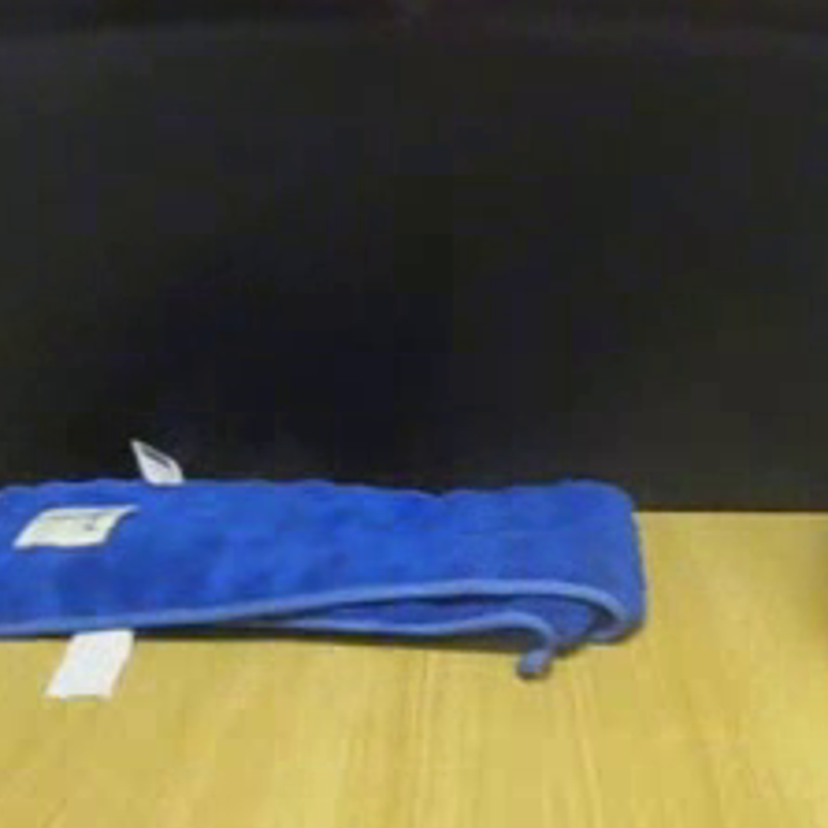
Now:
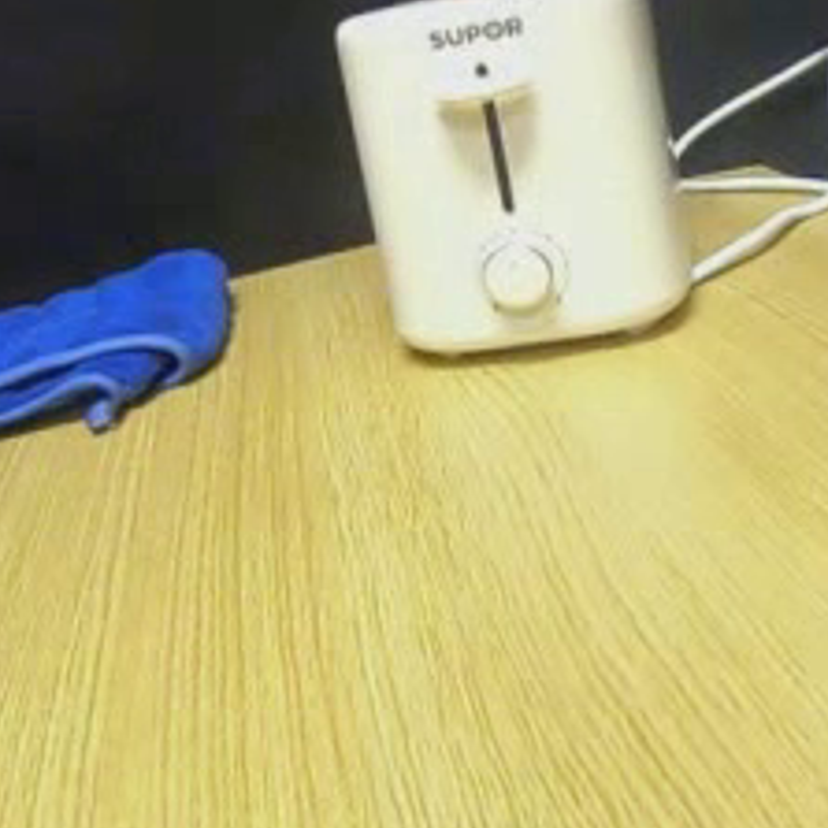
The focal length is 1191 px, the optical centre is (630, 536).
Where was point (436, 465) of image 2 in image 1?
out of view
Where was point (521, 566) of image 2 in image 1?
out of view
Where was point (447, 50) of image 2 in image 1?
out of view
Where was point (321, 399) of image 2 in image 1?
[774, 711]
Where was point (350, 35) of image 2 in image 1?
out of view
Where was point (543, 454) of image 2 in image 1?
out of view
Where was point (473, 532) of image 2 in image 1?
out of view
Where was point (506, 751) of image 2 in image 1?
out of view
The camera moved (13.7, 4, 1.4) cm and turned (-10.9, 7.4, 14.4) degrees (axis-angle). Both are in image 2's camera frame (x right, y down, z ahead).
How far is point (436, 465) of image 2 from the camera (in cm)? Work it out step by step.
Match in image 1: out of view, so can't triangulate
Estimated depth ≈ 41.3 cm
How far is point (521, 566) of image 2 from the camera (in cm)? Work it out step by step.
Match in image 1: out of view, so can't triangulate
Estimated depth ≈ 33.9 cm
